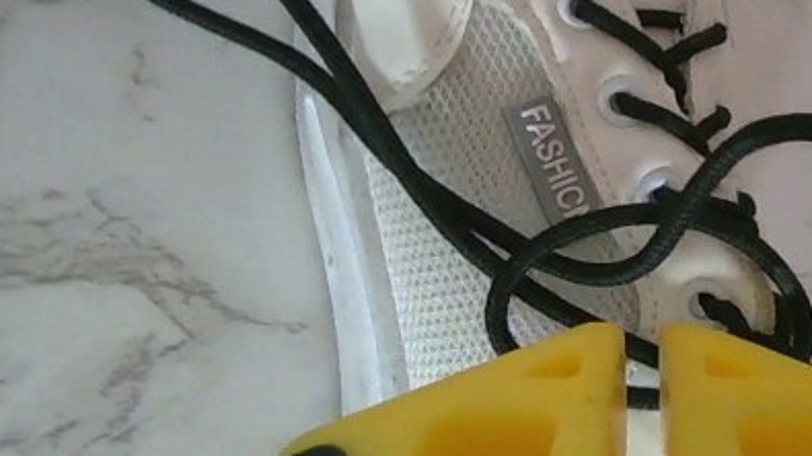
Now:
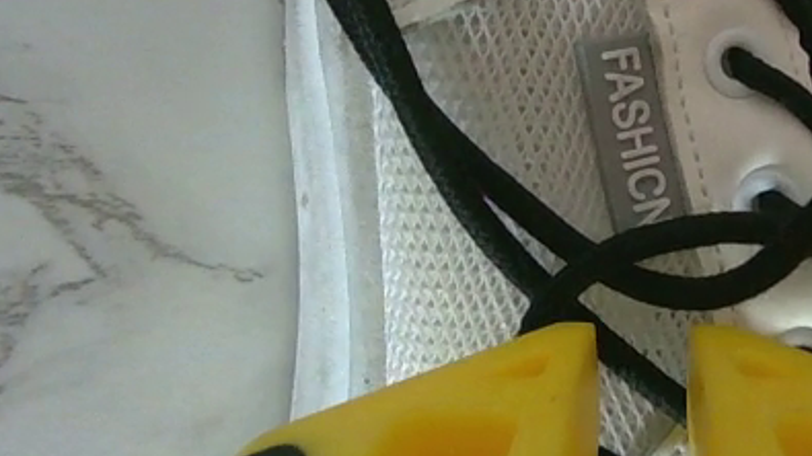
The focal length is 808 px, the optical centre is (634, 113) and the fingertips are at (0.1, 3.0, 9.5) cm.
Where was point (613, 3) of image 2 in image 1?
[524, 77]
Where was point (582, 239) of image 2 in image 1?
[520, 240]
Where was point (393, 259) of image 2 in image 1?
[399, 283]
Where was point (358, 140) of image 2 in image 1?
[362, 205]
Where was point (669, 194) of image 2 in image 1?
[587, 201]
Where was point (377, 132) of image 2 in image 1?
[374, 196]
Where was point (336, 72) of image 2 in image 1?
[339, 161]
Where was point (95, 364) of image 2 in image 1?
[197, 404]
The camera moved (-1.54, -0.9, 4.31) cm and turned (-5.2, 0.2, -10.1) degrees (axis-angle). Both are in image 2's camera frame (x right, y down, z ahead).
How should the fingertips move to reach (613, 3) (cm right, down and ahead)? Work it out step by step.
In image 1: (524, 77)
Lens distortion: small
With the camera's turn undone = (524, 77) rotated by (5.2, -0.2, 10.1) degrees = (535, -16)
Disparity in x = 535 − 613 = -78 px
Pixels from centre = 535 − 634 = -99 px
Depth = (focal length × move right − pixels from centre × move ahead) ÷ disparity = (808 × (-1.54) − (-99) × 4.31) ÷ (-78) = (-1244.32 − (-426.69)) ÷ (-78) = -817.63 ÷ (-78) = 10.5 cm
Right of the camera = (x − centre x) × depth ÷ focal length = (613 − 634) × 10.5 ÷ 808 = -0.3 cm
Down from the camera = (y − centre y) × depth ÷ focal length = (3 − 113) × 10.5 ÷ 808 = -1.4 cm
From the fingertips = (right, down, depth) − fingertips = (-0.3, -1.4, 10.5) − (0.1, 3.0, 9.5) = (-0.4, -4.4, 1.0) cm
Would the fingertips close on that exact spot? no
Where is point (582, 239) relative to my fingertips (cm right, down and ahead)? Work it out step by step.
In image 1: (520, 240)
Lens distortion: small
With the camera's turn undone = (520, 240) rotated by (5.2, -0.2, 10.1) degrees = (504, 144)
Disparity in y = 144 − 239 = -95 px
Pixels from centre = 144 − 113 = 31 px
Depth = (focal length × move down − pixels from centre × move ahead) ÷ disparity = (808 × (-0.9) − 31 × 4.31) ÷ (-95) = (-727.2 − 133.61) ÷ (-95) = -860.81 ÷ (-95) = 9.1 cm
Right of the camera = (x − centre x) × depth ÷ focal length = (582 − 634) × 9.1 ÷ 808 = -0.6 cm
Down from the camera = (y − centre y) × depth ÷ focal length = (239 − 113) × 9.1 ÷ 808 = 1.4 cm
From the fingertips = (right, down, depth) − fingertips = (-0.6, 1.4, 9.1) − (0.1, 3.0, 9.5) = (-0.7, -1.6, -0.4) cm
Would the fingertips close on that exact spot? maybe
